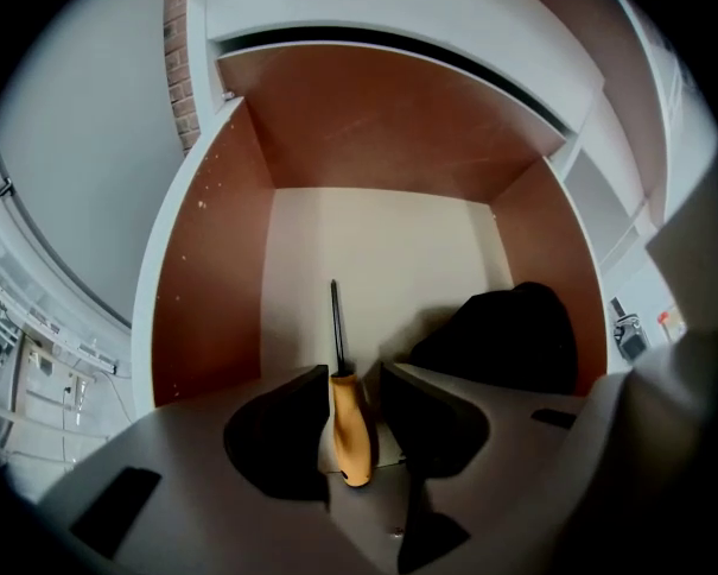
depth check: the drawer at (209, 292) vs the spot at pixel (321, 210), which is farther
the spot at pixel (321, 210)
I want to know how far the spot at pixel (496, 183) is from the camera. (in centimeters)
15.8 centimeters
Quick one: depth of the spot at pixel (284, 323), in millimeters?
135 millimeters
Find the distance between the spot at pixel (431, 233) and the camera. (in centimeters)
17.2 centimeters
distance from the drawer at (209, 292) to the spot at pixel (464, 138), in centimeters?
20.9 centimeters
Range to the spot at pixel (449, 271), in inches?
6.5 inches
